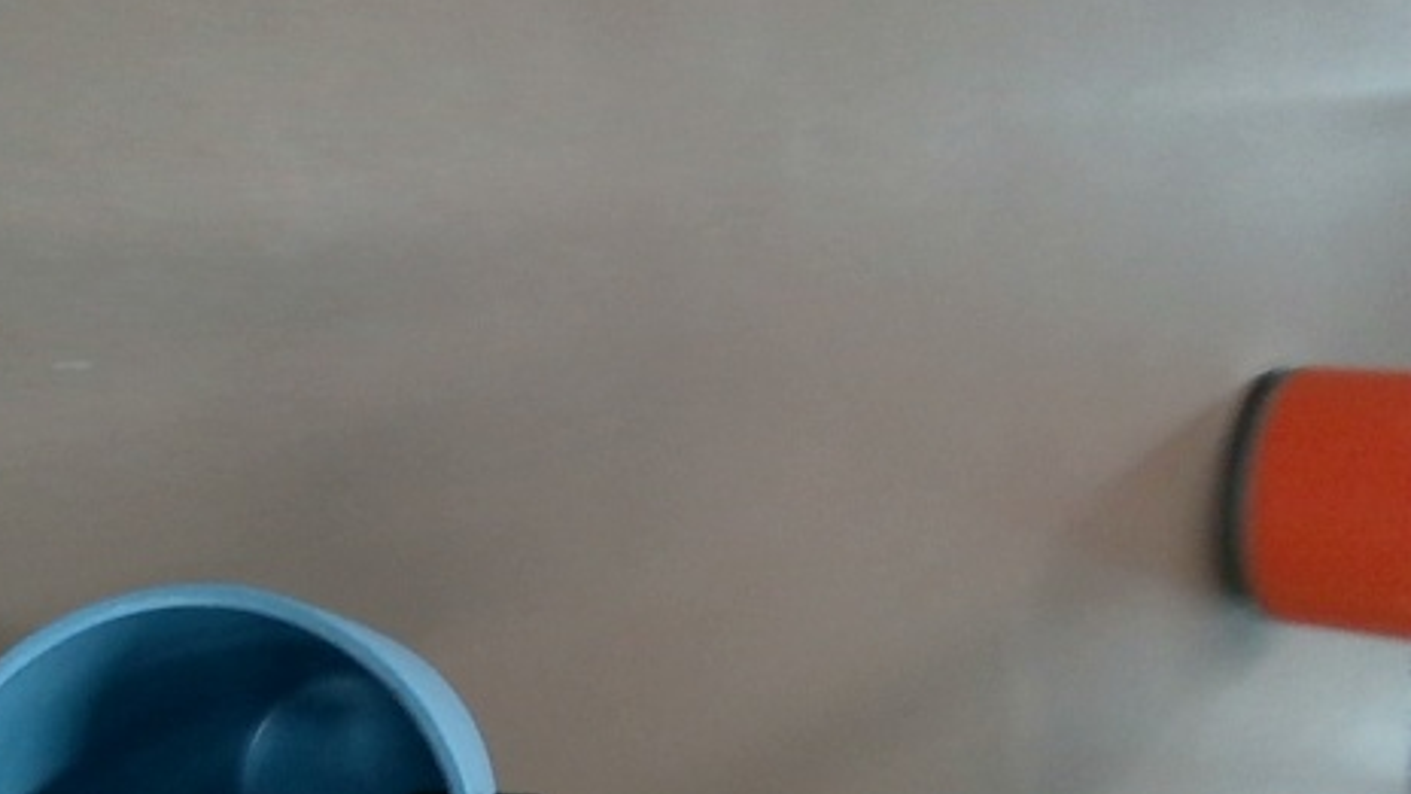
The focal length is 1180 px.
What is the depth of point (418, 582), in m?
0.368
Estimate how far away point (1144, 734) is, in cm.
72.6
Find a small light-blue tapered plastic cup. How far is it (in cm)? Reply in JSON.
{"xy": [183, 768], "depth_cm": 20.3}
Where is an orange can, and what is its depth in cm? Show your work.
Location: (1366, 497)
Endpoints: (1364, 629), (1373, 371)
Apparent span = √((1373 - 1364)² + (629 - 371)²) = 258 px
Actual span ≈ 16.2 cm
Depth = focal length · actual span / apparent span = 1180 · 16.2 / 258 = 74.1 cm
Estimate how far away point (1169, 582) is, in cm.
72.9
